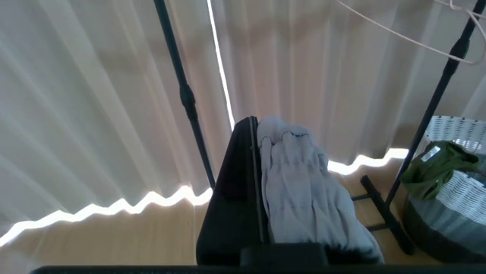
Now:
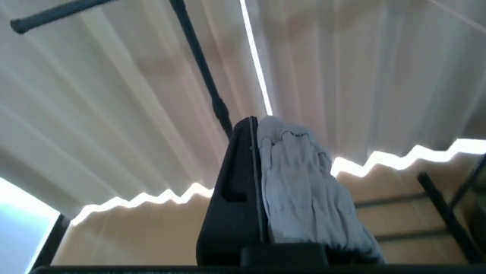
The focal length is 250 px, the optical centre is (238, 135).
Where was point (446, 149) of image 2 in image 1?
[382, 157]
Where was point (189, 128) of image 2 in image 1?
[149, 130]
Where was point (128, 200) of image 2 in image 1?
[73, 213]
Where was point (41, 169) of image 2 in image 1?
out of view
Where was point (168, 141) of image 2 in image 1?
[126, 143]
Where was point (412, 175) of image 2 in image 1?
[356, 178]
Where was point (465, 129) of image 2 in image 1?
[394, 139]
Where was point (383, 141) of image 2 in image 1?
[332, 147]
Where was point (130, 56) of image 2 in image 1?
[93, 49]
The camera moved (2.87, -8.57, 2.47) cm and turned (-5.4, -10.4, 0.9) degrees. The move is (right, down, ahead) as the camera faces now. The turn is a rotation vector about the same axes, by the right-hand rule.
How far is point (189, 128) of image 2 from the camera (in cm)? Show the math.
Match in image 1: (149, 130)
Lens distortion: small
Without the rotation = (149, 130) rotated by (5.4, 10.4, -0.9) degrees = (197, 108)
Parallax in y = 108 - 128 = -20 px
Pixels from centre = 108 - 135 = -27 px
Depth = (focal length × move down - pixels from centre × move ahead) / parallax = (250 × (-8.57) - (-27) × 2.47) / (-20) = (-2142.5 - (-66.69)) / (-20) = -2075.81 / (-20) = 103.8 cm
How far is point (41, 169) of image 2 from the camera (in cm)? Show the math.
Match in image 1: out of view, so can't triangulate
Depth by eye ≈ 122.8 cm
